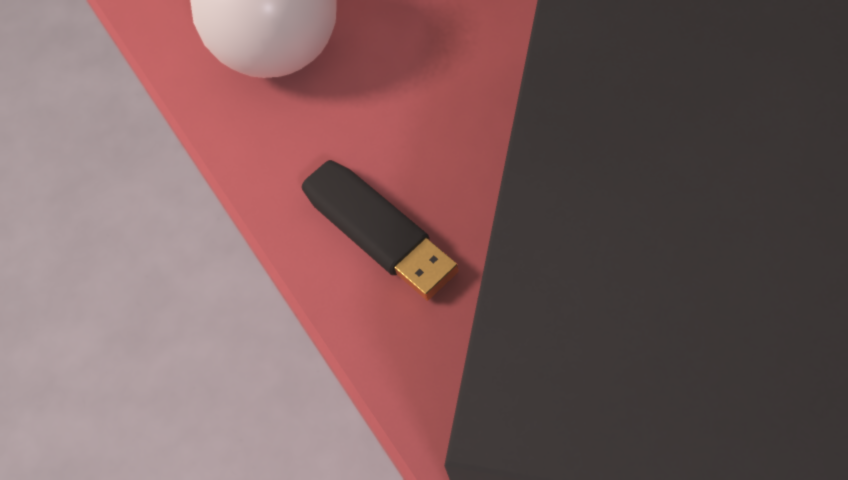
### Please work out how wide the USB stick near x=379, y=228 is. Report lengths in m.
0.014 m

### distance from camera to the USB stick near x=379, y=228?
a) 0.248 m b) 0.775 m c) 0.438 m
a)

